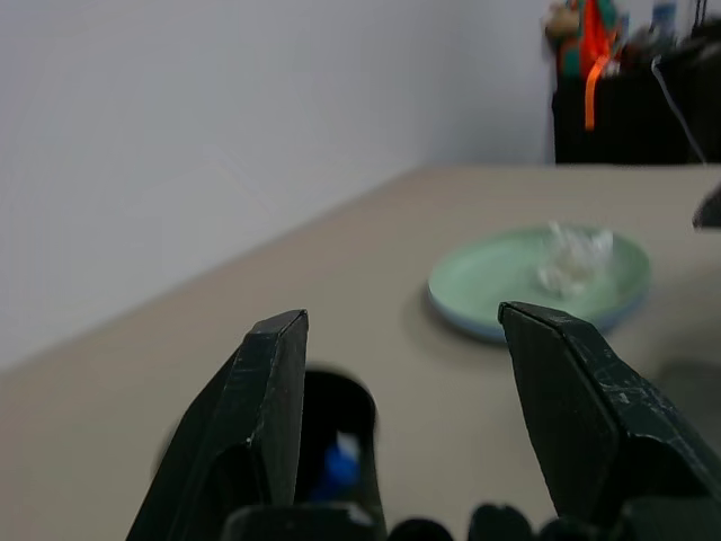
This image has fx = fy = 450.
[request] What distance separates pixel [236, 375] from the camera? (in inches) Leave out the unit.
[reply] 2.8
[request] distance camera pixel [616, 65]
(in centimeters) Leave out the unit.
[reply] 107.1
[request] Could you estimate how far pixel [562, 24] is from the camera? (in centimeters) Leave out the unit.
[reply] 113.7
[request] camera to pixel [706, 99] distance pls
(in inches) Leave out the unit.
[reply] 37.4
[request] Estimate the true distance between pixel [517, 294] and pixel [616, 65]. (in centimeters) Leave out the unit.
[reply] 97.6
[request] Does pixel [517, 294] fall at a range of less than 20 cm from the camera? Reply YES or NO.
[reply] NO
